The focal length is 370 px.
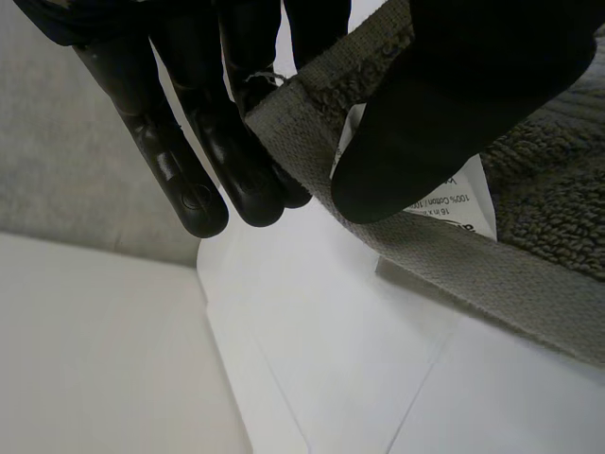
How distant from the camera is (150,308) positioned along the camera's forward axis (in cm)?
51.2

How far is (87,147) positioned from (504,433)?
2.060ft

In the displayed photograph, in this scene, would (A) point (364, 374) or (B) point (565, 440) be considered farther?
(A) point (364, 374)

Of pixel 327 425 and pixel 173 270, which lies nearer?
pixel 327 425

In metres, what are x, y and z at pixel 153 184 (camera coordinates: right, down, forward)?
(-0.255, -0.077, 0.631)

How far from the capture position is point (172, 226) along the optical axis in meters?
0.668

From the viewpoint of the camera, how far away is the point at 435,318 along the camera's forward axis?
208mm

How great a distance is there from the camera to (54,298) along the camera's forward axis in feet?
1.498

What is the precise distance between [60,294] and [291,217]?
1.057 ft

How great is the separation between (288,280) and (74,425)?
0.218 metres

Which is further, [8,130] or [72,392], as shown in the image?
[8,130]

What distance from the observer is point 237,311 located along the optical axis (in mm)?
457

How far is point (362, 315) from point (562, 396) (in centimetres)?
12.7

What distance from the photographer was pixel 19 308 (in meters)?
0.418

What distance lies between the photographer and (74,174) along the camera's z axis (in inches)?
22.71

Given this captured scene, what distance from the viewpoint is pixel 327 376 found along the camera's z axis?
0.902 ft

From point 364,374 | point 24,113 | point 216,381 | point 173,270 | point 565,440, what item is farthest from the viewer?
point 173,270

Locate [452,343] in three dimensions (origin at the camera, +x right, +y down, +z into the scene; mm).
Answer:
(79, 60, 196)

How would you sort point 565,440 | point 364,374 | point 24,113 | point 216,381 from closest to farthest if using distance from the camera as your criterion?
point 565,440
point 364,374
point 216,381
point 24,113

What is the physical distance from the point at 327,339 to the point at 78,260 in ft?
1.499

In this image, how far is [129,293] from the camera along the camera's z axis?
1.740 feet

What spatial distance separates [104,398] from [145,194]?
0.370 meters

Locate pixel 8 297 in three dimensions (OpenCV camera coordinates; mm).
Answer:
(-343, 78, 429)
